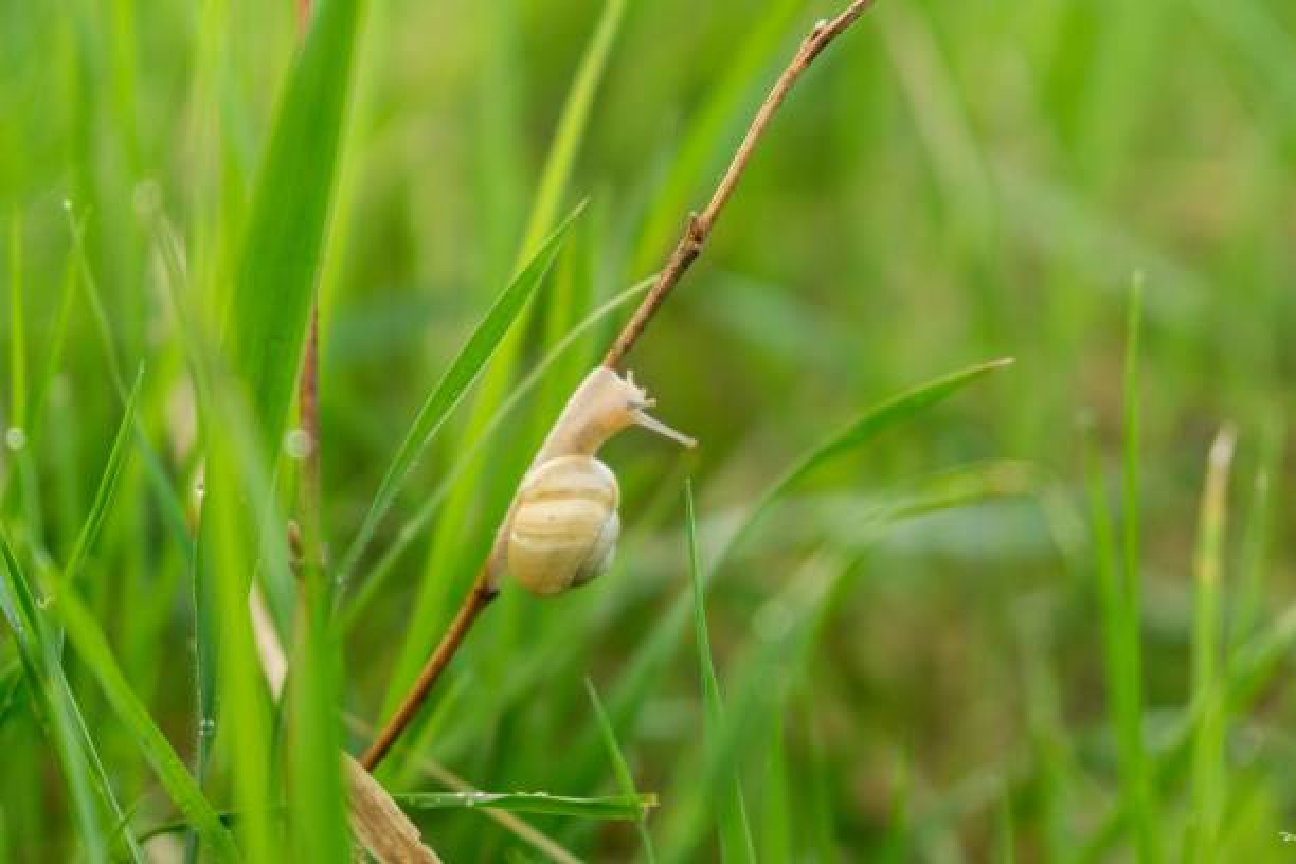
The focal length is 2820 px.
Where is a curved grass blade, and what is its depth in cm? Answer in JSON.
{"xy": [1208, 657], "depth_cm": 36.8}
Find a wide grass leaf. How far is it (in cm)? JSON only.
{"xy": [456, 382], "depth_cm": 31.4}
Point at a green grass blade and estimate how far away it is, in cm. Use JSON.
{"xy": [1131, 591], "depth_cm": 34.0}
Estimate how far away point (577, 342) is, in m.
0.39
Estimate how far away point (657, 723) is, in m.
0.45
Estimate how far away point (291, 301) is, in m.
0.30
